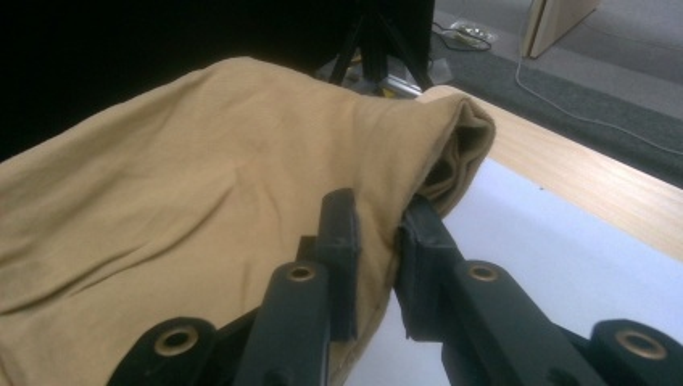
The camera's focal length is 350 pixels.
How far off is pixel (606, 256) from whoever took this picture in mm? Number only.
283

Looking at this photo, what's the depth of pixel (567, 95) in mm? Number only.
1382

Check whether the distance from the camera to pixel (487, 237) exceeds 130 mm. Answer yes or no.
yes

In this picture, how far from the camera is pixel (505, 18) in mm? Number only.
1772

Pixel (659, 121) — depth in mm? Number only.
1248

